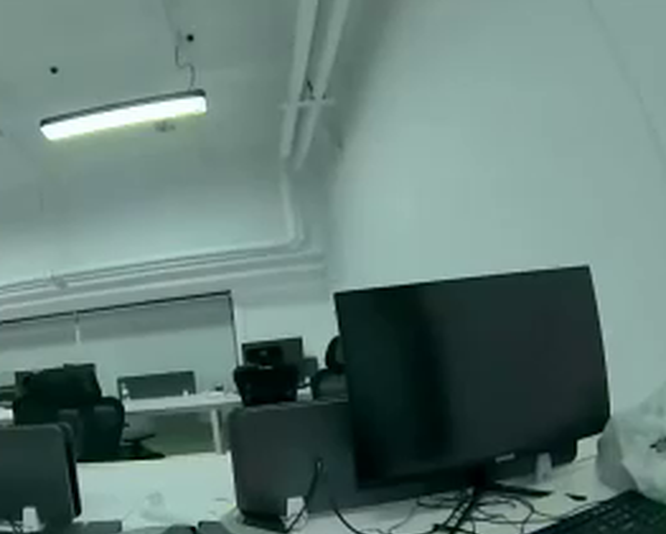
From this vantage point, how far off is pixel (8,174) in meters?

3.03 m

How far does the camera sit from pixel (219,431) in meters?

2.93 m

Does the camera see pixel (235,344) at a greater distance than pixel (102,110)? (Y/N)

Y

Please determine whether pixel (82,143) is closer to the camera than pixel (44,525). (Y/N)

N

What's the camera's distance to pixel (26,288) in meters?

2.86 m

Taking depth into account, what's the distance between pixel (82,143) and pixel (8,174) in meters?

0.96 m

